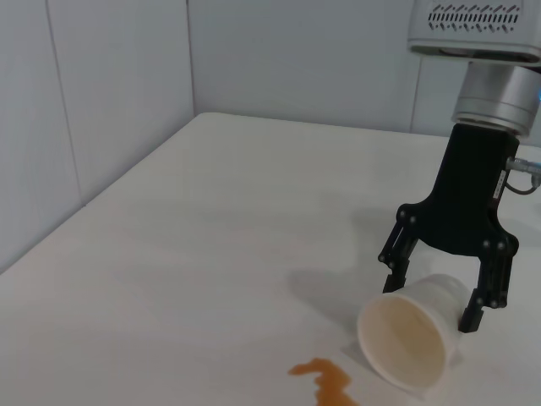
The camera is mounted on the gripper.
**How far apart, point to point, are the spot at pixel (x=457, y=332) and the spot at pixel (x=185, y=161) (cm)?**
roughly 47.4 cm

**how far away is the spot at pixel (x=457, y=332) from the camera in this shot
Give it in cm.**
roughly 39.3 cm

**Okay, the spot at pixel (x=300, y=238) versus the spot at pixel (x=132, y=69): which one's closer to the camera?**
the spot at pixel (x=300, y=238)

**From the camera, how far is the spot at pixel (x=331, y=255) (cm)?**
roughly 55.0 cm

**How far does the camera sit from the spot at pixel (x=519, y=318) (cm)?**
roughly 47.4 cm

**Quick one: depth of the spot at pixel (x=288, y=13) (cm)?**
roughly 82.6 cm

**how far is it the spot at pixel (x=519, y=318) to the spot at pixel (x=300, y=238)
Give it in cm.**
roughly 22.8 cm

